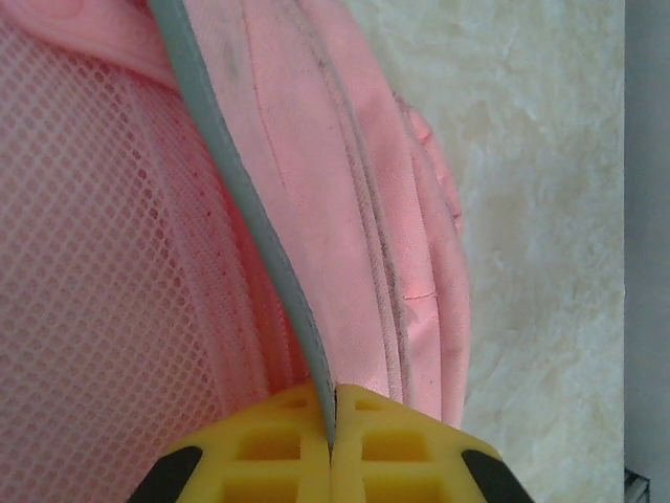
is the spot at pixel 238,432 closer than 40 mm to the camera No.
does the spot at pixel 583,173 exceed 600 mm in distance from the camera No.
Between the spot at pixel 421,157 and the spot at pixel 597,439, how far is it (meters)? 0.456
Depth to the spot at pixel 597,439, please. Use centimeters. 44.7
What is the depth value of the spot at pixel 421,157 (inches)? 6.3
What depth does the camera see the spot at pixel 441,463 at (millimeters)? 60
